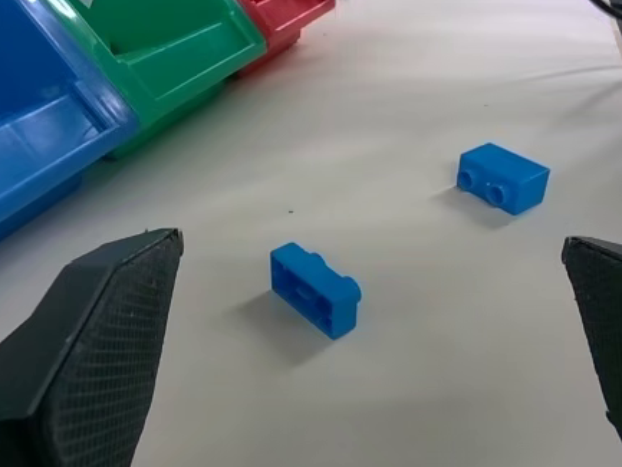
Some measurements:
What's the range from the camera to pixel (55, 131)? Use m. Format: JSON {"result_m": 0.205}
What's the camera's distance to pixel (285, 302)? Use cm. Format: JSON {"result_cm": 18.5}
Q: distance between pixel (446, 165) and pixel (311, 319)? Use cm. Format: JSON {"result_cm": 11.9}
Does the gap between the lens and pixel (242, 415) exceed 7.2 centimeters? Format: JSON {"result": true}
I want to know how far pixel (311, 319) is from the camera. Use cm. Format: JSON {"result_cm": 17.6}
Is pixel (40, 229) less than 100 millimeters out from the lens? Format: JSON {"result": false}
